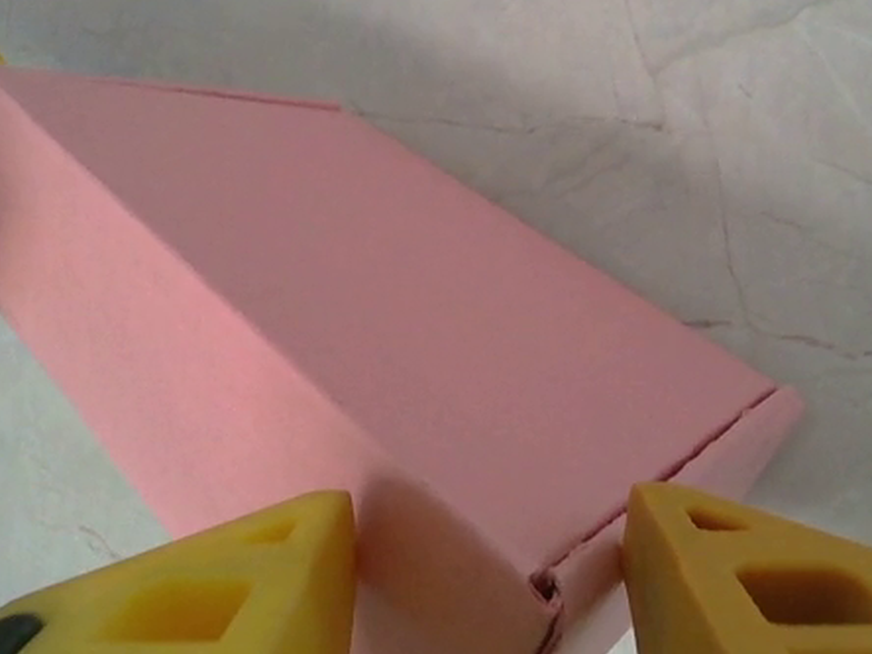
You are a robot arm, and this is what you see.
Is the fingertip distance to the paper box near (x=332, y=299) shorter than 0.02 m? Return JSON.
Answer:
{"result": false}
